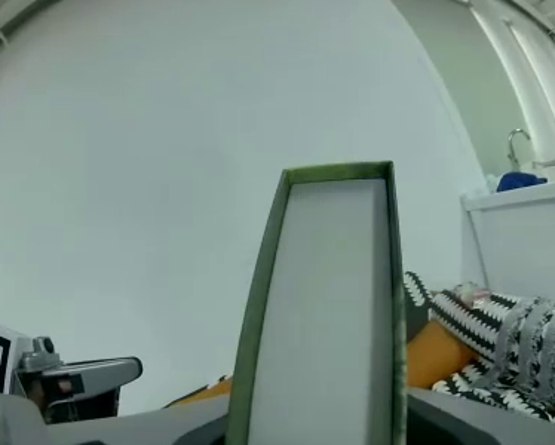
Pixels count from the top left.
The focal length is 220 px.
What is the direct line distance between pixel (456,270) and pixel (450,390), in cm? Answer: Close to 55.3 cm.
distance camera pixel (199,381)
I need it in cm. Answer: Depth: 60.3 cm.
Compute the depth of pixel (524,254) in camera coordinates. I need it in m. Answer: Estimated at 0.532 m.
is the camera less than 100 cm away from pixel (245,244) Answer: yes
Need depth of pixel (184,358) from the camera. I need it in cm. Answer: It's about 61.6 cm away.
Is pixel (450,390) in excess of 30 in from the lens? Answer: no
